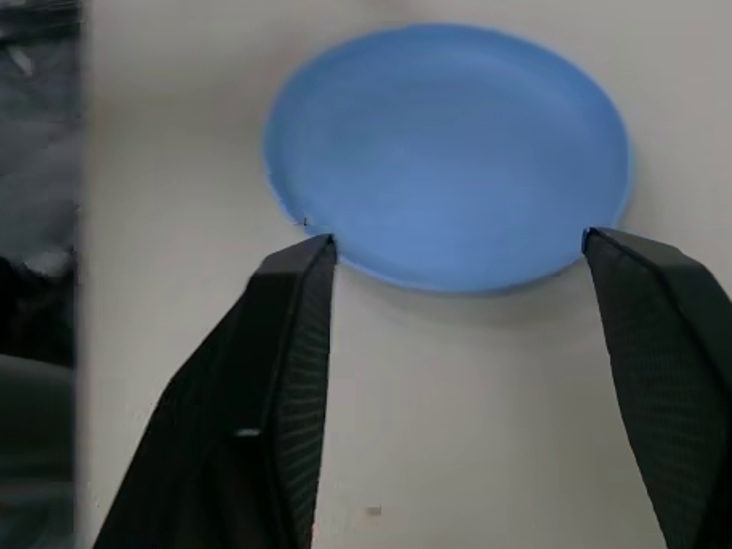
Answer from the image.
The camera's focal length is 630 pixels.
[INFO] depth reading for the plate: 33.5 cm.
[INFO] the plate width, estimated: 18.4 cm.
